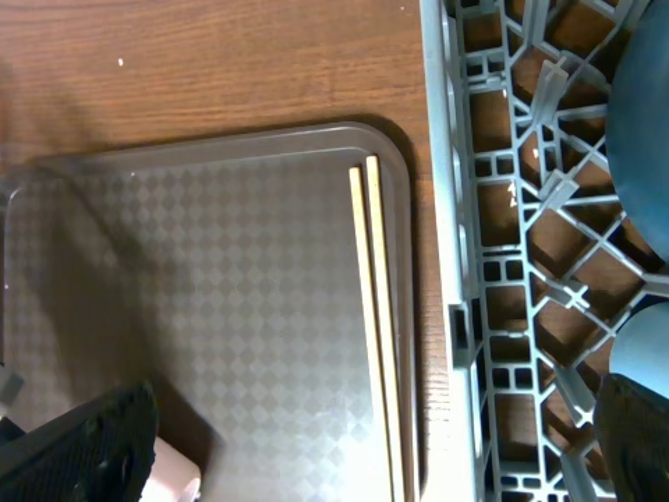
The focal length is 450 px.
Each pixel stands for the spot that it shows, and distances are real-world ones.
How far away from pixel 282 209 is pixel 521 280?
179 mm

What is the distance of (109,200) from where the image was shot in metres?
0.41

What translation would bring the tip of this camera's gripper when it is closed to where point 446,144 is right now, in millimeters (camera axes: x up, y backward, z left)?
(84, -114, -46)

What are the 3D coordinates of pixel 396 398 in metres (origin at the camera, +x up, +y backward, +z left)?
(-0.101, -0.307, -0.043)

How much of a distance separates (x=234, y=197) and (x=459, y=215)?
0.20 metres

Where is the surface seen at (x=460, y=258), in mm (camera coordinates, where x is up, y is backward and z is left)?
(-4, -209, -59)

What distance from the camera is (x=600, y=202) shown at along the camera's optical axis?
26.2cm

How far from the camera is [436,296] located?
0.30 metres

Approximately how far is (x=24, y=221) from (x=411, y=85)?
37.6 centimetres

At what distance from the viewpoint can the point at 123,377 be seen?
1.295 feet

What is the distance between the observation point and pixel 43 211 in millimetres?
432

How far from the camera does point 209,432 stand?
1.191 ft

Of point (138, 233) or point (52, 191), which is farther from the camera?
point (52, 191)

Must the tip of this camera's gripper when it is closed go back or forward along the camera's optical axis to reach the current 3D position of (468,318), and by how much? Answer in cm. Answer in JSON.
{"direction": "forward", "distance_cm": 11.7}

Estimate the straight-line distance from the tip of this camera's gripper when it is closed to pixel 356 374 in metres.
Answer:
0.23

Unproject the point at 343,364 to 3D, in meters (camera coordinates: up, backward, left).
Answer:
(-0.082, -0.326, -0.007)

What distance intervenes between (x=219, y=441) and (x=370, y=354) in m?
0.14

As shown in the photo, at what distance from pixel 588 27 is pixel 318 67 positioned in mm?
187

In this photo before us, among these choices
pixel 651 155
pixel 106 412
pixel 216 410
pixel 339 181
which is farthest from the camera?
pixel 216 410

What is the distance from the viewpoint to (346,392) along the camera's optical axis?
32.4 cm

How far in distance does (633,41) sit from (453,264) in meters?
0.14

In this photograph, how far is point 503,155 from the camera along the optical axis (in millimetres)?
282

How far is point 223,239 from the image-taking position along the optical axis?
364 millimetres

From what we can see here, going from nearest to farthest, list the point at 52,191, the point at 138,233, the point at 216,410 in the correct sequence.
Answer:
the point at 216,410 → the point at 138,233 → the point at 52,191

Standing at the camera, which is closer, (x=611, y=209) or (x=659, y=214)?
(x=659, y=214)

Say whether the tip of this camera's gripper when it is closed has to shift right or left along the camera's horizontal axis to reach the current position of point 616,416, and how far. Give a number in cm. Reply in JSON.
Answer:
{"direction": "right", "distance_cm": 4.9}

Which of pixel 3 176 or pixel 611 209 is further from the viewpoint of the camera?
pixel 3 176
